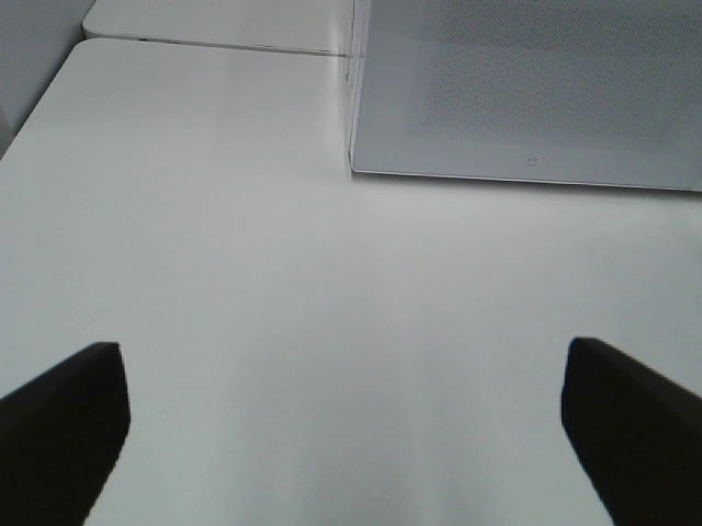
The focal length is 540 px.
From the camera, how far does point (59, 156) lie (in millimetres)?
532

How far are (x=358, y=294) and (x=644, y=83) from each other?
29.1 centimetres

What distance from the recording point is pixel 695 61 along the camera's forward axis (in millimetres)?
431

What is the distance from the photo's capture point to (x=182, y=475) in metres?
0.343

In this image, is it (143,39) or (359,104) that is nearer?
(359,104)

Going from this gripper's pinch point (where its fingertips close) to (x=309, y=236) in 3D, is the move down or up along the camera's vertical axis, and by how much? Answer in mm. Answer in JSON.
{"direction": "up", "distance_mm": 34}

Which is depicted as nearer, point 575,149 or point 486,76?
point 486,76

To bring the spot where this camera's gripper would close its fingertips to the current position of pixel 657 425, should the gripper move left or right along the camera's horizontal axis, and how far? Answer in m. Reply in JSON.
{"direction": "right", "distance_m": 0.051}

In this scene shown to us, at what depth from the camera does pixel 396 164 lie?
20.24 inches

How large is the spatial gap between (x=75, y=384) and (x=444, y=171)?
17.89 inches

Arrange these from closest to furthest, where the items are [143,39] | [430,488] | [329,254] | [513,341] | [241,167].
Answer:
[430,488] < [513,341] < [329,254] < [241,167] < [143,39]

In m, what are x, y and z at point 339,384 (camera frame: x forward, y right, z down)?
(0.391, -0.007, 0.105)

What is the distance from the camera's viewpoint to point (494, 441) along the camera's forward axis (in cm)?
37.1

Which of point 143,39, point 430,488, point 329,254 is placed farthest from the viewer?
point 143,39

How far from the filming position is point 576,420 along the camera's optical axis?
0.383 feet

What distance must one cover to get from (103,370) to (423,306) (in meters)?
0.353

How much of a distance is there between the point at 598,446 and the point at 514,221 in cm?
42.1

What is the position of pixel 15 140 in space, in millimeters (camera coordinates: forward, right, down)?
(542, -330, -98)

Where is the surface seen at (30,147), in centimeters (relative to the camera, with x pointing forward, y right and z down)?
(53.7, -31.3, -9.0)

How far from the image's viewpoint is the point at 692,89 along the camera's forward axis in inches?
17.69

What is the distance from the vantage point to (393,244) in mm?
484

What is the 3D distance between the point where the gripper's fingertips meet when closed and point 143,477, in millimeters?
280

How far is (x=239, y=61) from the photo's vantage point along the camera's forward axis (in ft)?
2.181

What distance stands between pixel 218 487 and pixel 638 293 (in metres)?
0.367

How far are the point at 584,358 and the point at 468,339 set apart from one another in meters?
0.319

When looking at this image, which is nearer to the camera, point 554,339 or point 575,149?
point 554,339

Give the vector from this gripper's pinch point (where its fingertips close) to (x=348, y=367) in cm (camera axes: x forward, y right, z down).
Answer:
(28.0, 0.0, 6.3)
